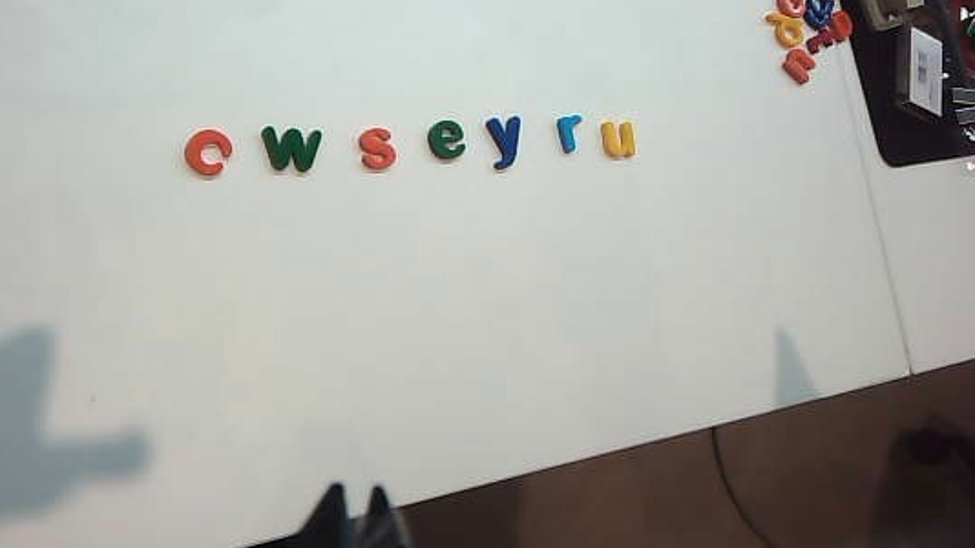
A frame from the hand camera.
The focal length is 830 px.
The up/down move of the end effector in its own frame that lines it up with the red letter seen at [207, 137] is 4 inches down.
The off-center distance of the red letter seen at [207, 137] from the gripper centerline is 5 inches left.
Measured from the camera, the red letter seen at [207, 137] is 17 inches away.
